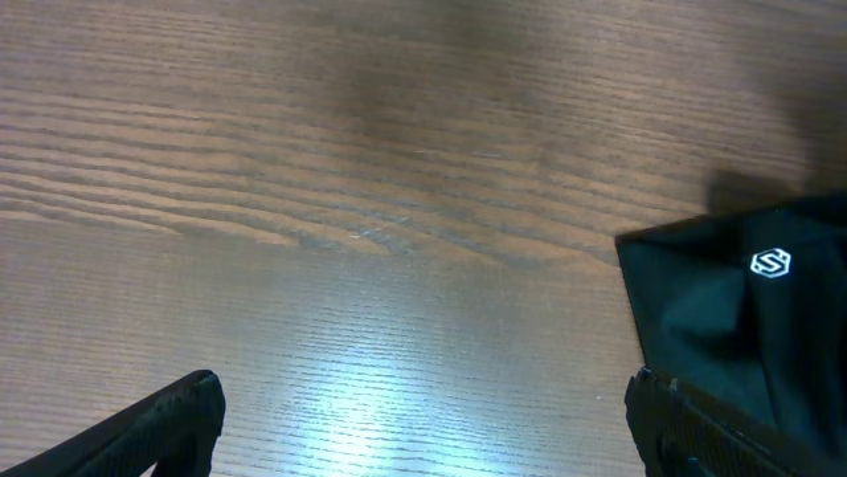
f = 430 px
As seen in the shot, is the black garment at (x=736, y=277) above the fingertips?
yes

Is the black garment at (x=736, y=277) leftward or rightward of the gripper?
right

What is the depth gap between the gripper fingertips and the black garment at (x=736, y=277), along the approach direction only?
143 mm

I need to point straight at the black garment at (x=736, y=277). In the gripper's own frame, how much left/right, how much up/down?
right: 181 mm and down: 57 mm

